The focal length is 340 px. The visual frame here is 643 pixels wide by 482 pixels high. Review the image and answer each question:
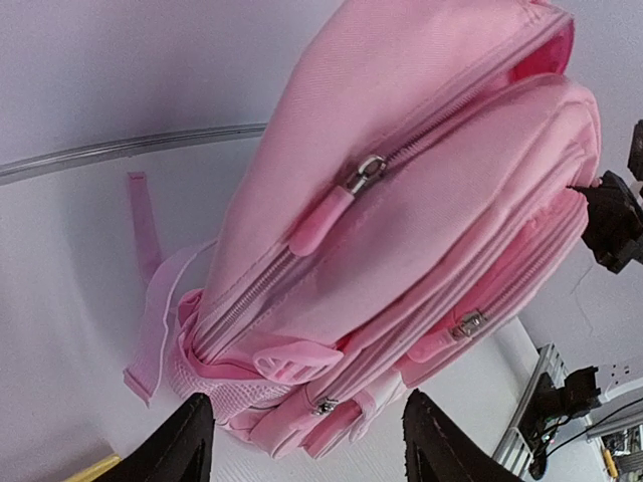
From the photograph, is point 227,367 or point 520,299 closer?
point 520,299

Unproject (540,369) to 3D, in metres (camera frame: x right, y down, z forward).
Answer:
(0.524, 0.310, 0.628)

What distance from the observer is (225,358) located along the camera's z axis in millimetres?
176

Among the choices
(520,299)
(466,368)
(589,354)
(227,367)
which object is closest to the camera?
(520,299)

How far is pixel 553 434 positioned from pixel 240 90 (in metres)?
0.904

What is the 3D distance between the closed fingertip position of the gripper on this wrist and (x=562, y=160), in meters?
0.165

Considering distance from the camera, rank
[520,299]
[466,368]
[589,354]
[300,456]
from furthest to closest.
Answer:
[589,354] > [466,368] > [300,456] > [520,299]

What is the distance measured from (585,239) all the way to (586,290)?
48.1 cm

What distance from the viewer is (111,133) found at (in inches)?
17.01

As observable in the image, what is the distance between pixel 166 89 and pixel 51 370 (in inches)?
15.38

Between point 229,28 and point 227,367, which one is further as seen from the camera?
point 229,28

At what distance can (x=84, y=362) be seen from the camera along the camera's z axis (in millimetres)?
279

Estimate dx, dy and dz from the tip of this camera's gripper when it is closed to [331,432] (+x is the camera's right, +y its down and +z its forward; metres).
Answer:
(0.014, 0.101, 0.141)

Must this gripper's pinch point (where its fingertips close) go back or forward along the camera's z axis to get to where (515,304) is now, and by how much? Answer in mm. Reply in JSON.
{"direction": "forward", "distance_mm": 62}

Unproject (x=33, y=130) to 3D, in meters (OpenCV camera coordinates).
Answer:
(-0.368, -0.138, 0.332)

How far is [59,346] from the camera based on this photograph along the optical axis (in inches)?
10.72

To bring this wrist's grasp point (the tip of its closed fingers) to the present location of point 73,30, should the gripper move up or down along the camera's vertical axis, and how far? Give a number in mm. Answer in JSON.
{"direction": "up", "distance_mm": 279}

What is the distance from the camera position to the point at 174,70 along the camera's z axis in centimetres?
41.3

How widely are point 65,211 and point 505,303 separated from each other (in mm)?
456

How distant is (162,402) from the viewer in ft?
0.977

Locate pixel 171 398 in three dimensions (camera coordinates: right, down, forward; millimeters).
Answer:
(-146, 168, 305)

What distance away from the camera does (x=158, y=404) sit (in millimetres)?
295

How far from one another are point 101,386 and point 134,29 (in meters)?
0.400

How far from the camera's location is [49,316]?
28.1cm

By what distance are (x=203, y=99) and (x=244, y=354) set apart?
1.461ft

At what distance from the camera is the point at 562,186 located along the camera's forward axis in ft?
0.481

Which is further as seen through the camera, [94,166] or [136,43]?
[94,166]
